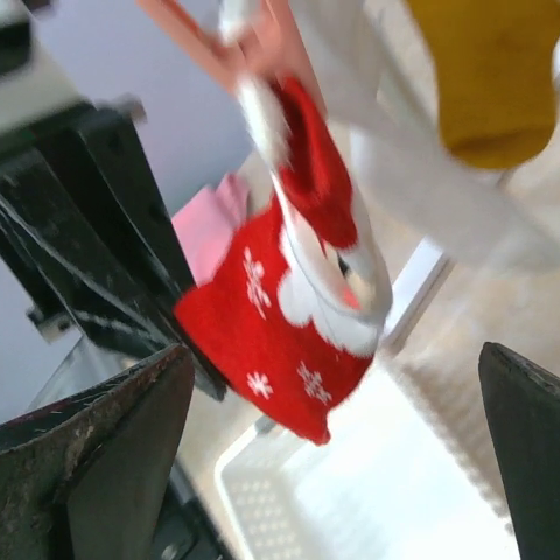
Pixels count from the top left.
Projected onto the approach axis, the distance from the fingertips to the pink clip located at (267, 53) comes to 3 centimetres.
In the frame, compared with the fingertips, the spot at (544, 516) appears lower.
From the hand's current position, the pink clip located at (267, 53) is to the left.
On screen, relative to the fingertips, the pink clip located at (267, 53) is higher.
